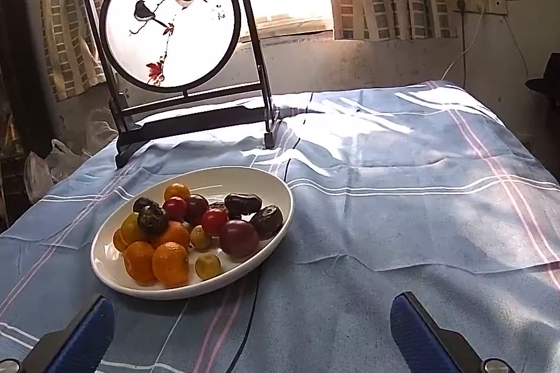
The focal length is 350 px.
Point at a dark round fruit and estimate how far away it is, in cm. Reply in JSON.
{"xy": [240, 239], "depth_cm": 35.5}
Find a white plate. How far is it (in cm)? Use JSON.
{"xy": [215, 183], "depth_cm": 50.3}
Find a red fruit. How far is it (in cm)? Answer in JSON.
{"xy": [215, 218], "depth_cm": 37.9}
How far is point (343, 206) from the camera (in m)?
0.425
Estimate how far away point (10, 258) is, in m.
0.470
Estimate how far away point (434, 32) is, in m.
0.937
